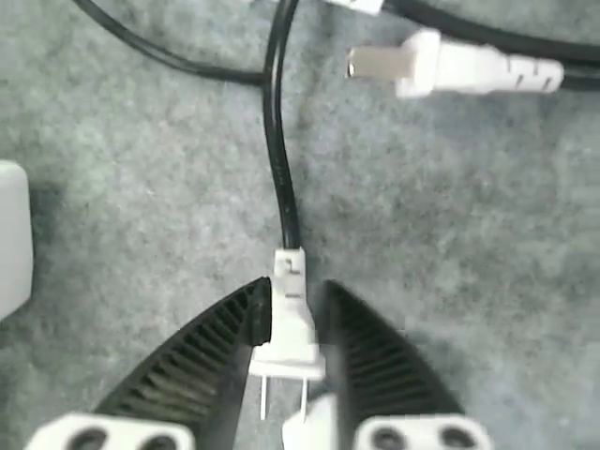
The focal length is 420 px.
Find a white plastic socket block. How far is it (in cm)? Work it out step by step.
Pixel: (17, 281)
Edge pixels: (16, 164), (16, 308)
Size in pixels = 308 − 164 = 144 px
Actual size ≈ 5.1 cm
Depth = focal length × actual size ÷ size in pixels = 420 × 5.1 ÷ 144 = 14.9 cm
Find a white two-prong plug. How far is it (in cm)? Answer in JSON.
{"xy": [292, 356], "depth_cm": 14.1}
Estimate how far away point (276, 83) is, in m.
0.130
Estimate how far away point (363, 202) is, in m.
0.140
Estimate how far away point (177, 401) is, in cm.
8.4
